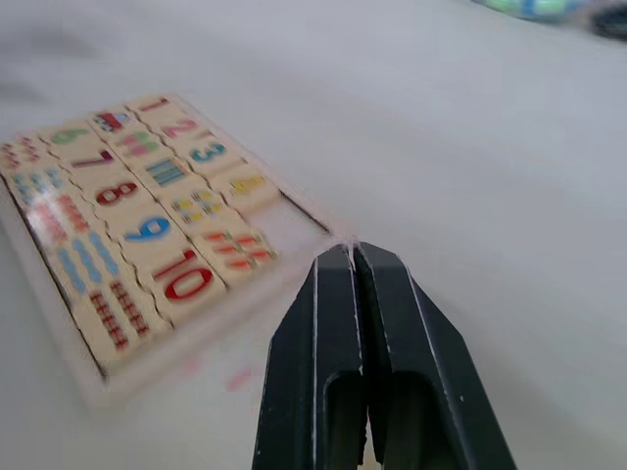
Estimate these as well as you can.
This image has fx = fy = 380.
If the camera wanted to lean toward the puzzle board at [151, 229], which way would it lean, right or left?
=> Left.
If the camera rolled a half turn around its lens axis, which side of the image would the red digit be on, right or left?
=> Right.
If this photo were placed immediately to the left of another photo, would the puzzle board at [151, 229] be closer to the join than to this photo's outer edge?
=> No.
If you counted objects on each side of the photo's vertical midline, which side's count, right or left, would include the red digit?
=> Left.
